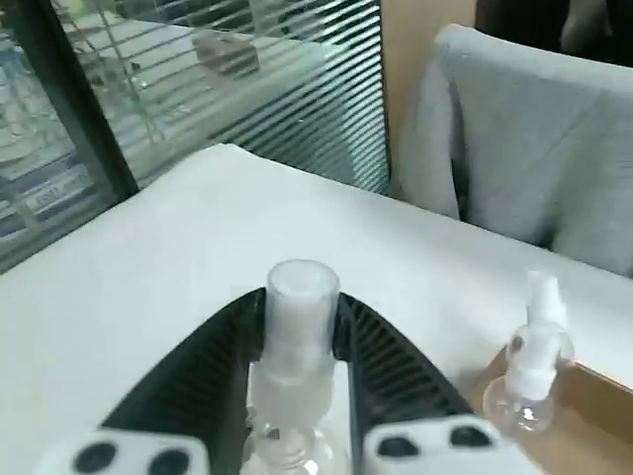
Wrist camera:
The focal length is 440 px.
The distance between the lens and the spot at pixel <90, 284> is 54 cm.
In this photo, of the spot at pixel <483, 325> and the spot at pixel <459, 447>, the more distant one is the spot at pixel <483, 325>.
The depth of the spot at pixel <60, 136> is 61 cm.
